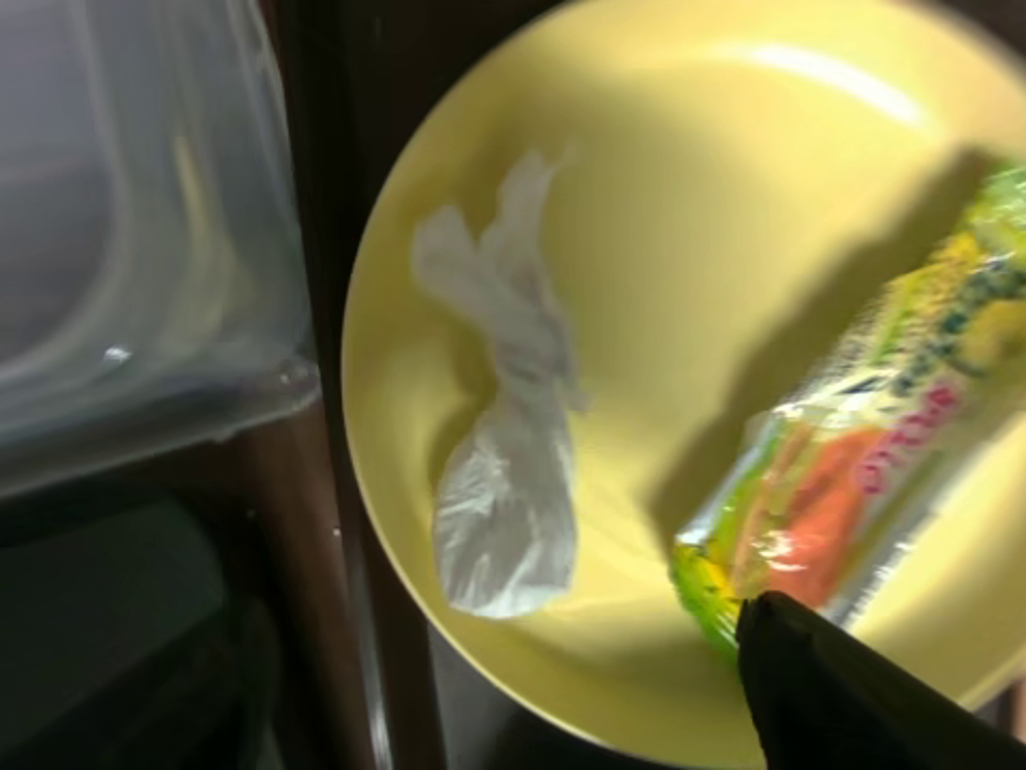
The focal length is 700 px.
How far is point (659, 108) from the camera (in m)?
0.175
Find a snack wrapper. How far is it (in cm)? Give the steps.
Pixel: (954, 351)
Edge pixels: (840, 340), (965, 460)
Size in pixels = √((965 − 840)² + (460 − 340)²) = 173 px
True size ≈ 4.0 cm
Depth = focal length × true size ÷ size in pixels = 700 × 4.0 ÷ 173 = 16.2 cm
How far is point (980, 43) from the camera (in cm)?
15.6
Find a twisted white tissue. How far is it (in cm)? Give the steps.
Pixel: (503, 516)
Edge pixels: (489, 224), (519, 614)
Size in pixels = √((519 − 489)² + (614 − 224)²) = 391 px
True size ≈ 9.1 cm
Depth = focal length × true size ÷ size in pixels = 700 × 9.1 ÷ 391 = 16.3 cm
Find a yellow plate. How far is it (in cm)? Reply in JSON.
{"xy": [755, 125], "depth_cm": 17.5}
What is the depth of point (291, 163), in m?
0.174
